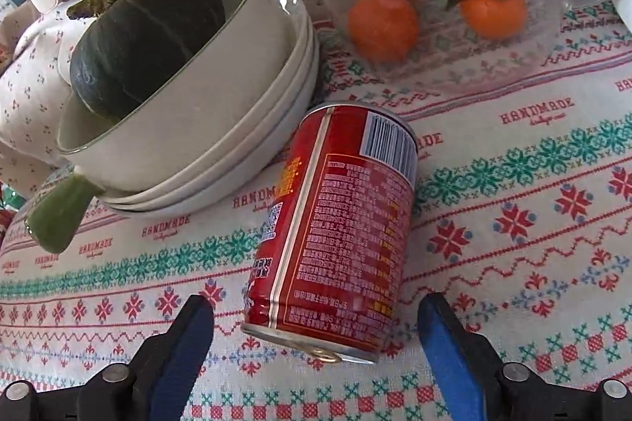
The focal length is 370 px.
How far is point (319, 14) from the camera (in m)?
0.240
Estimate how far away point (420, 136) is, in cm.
16.9
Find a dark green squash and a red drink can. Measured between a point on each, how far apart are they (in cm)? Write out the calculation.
Dark green squash: at (143, 35), depth ≈ 15.4 cm
Red drink can: at (341, 231), depth ≈ 11.2 cm
Difference in the image plane ≈ 13.0 cm
Depth difference = 15.4 - 11.2 = 4.2 cm
Distance = √(difference in the image plane² + depth difference²) = √(13.0² + 4.2²) = 13.7 cm
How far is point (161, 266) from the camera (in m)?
0.194
